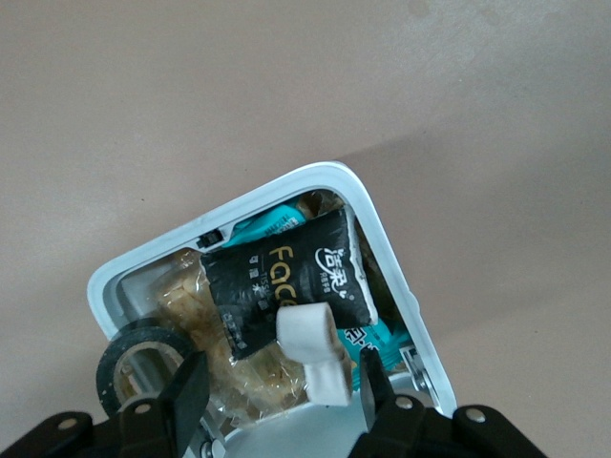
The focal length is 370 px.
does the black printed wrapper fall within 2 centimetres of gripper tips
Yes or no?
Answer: no
